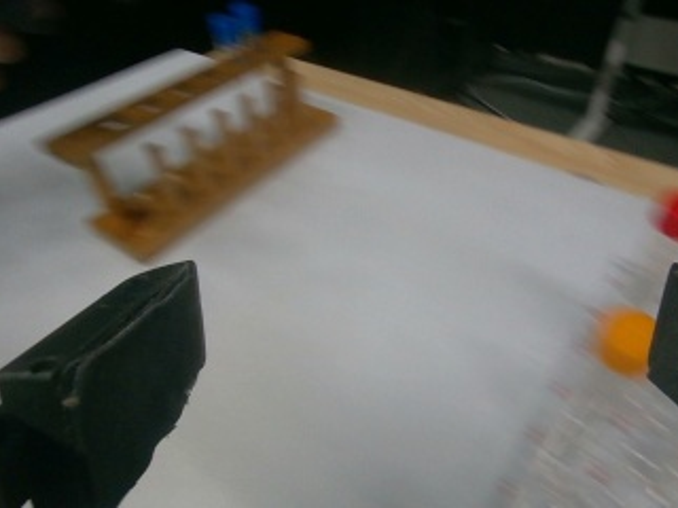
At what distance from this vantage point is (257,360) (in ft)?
0.939

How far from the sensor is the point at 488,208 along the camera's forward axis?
14.65 inches

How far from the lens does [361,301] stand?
1.027 ft

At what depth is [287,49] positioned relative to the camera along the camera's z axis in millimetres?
423

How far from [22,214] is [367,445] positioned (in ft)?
1.161

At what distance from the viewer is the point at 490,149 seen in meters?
0.435

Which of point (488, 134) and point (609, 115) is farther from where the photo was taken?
point (609, 115)

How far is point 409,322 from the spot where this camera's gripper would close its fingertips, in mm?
192

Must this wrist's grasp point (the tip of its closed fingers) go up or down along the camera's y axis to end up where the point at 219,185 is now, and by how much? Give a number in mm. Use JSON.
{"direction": "up", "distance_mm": 64}

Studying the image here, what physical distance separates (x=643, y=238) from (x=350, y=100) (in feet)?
1.199

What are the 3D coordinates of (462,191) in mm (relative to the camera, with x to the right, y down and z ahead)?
(108, -54, 391)

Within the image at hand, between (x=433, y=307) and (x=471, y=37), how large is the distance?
158.1 centimetres

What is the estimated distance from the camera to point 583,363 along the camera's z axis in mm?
264

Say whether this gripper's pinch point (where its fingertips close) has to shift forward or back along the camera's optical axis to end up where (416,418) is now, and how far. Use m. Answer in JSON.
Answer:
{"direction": "forward", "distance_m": 0.139}

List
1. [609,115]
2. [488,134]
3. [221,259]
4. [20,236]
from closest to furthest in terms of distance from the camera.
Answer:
[221,259] < [20,236] < [488,134] < [609,115]

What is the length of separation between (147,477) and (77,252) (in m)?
0.200

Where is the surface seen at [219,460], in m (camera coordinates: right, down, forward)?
(-0.061, 0.107, 0.244)

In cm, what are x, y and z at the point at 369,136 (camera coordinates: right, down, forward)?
(3.2, -11.9, 46.5)

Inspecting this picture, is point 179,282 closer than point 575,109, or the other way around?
point 179,282

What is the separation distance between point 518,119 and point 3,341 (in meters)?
1.699

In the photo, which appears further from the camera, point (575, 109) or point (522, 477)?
point (575, 109)

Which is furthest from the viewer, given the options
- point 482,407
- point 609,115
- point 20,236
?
point 609,115

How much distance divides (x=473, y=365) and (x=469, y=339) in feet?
0.061

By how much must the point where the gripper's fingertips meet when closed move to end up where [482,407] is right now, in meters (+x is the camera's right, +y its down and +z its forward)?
(0.061, 0.079, 0.140)

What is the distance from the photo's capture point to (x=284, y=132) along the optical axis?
0.429m

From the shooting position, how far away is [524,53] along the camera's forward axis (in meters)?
2.004

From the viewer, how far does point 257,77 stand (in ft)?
1.915
